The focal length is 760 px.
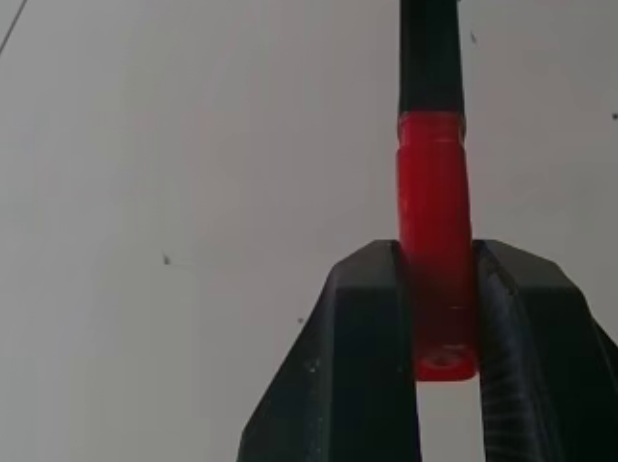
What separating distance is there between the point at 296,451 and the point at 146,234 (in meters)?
0.163

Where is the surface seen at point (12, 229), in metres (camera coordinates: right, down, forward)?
(-0.090, -0.001, 0.238)

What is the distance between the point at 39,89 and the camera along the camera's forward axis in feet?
0.900

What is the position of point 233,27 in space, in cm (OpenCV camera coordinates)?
(-2.6, -7.1, 26.5)

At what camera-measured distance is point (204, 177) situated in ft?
0.752

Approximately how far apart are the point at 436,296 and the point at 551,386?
0.094ft

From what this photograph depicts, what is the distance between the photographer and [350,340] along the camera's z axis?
7.2cm

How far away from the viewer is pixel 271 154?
22.7 centimetres

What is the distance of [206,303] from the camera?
7.97 inches

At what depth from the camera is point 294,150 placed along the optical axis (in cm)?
22.5

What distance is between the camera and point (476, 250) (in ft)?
0.316

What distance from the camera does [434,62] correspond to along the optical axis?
0.109 m

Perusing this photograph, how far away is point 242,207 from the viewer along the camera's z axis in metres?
0.218

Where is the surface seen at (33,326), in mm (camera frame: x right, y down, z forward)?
(-75, 26, 214)

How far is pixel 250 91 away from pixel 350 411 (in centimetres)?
19.1
